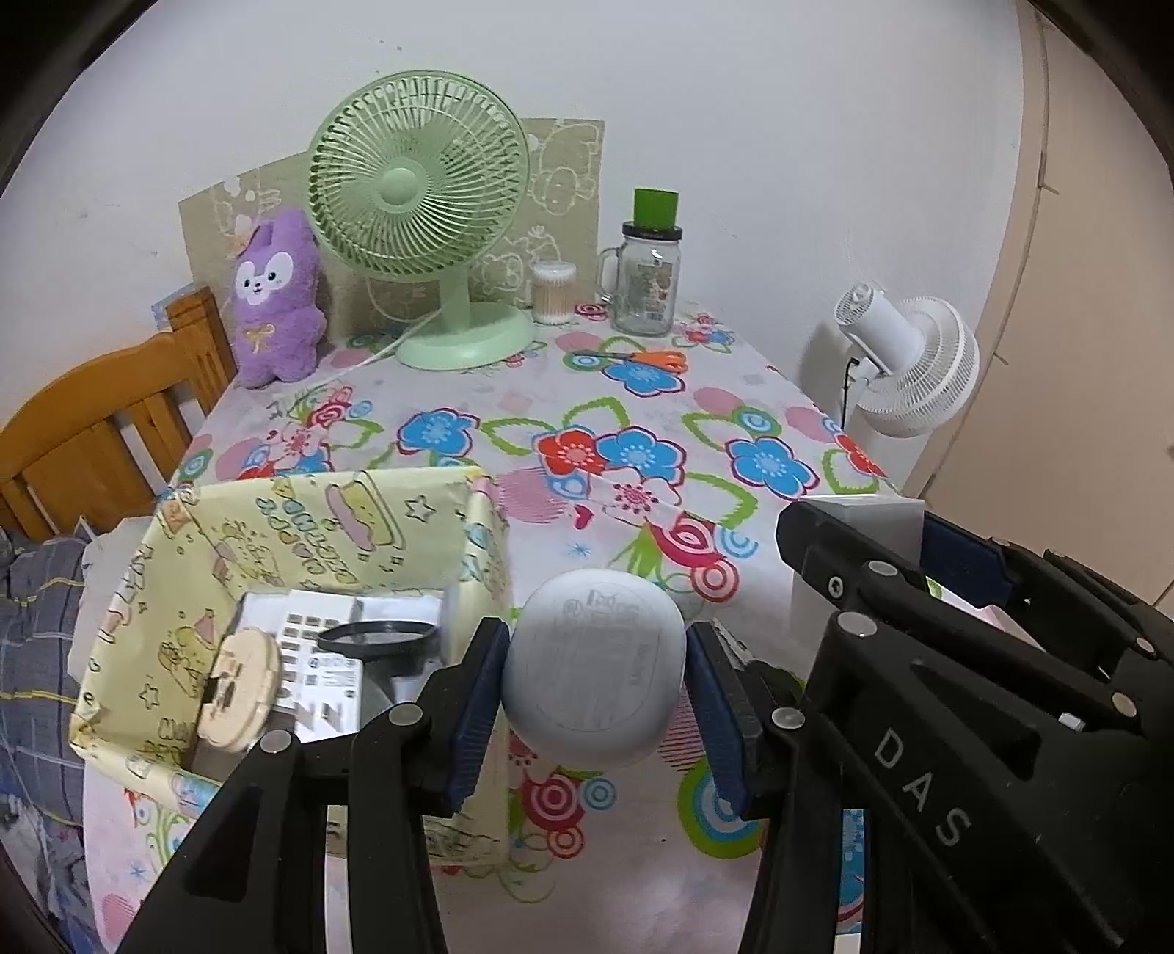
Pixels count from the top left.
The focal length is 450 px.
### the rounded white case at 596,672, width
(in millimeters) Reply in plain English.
Side to side, the width of the rounded white case at 596,672 is about 43 millimeters.

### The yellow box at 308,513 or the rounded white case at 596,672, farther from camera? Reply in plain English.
Of the pair the yellow box at 308,513 and the rounded white case at 596,672, the one farther out is the yellow box.

